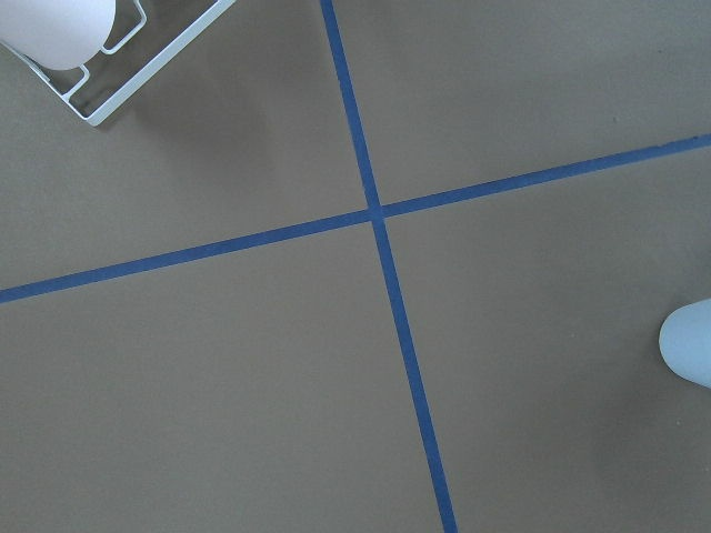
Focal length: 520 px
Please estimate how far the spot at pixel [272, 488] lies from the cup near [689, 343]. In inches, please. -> approx 12.6 in
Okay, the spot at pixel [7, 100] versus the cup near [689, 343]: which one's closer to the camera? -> Pretty sure it's the cup near [689, 343].
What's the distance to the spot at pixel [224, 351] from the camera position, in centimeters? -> Somewhere near 39.8 cm.
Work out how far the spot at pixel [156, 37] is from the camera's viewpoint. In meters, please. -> About 0.424 m from the camera.
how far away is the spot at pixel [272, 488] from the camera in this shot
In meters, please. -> 0.387 m from the camera.
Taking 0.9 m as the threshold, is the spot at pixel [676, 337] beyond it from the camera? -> no
